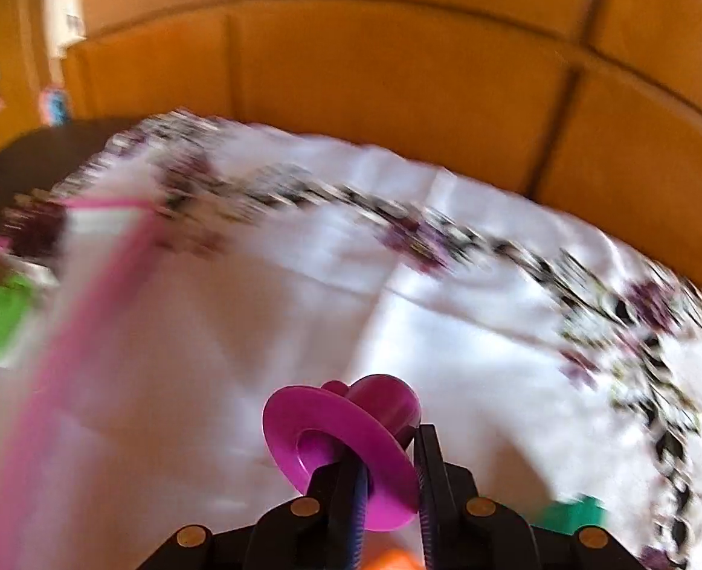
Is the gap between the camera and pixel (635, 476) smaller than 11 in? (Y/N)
Y
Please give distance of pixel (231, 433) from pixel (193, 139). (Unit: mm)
345 mm
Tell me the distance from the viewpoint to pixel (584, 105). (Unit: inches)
11.0 in
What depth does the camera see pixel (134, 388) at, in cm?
17.6 cm
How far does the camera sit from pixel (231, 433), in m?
0.164 m
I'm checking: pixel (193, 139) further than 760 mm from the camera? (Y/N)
N
